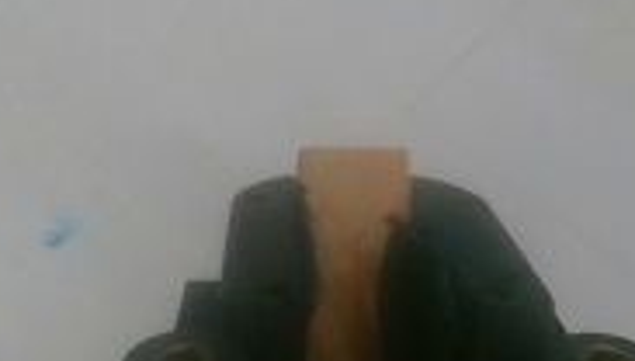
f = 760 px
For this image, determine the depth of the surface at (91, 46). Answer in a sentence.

Its depth is about 26.1 cm.

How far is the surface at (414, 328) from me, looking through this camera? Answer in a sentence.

The depth is 9.1 cm.

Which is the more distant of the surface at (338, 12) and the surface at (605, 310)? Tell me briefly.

The surface at (338, 12), I'd say.

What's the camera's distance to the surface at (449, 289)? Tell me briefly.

About 8.6 cm from the camera.

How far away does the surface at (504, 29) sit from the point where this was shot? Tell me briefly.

Roughly 30.1 cm from the viewpoint.

